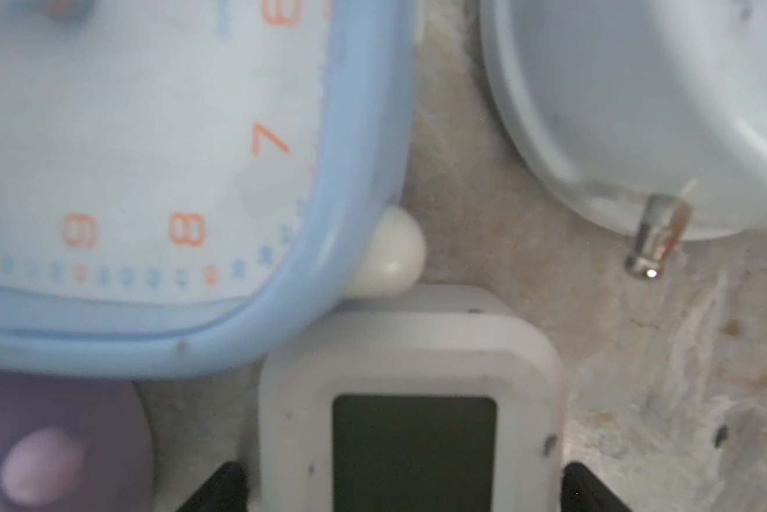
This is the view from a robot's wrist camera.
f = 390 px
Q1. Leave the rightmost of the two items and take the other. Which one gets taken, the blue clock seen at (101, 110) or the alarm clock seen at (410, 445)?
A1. The blue clock

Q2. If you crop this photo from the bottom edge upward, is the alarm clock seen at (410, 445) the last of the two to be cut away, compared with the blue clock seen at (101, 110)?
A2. No

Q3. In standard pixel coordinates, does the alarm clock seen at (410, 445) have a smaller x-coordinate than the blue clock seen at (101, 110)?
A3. No

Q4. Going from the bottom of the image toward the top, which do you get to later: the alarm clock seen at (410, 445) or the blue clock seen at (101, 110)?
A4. The blue clock

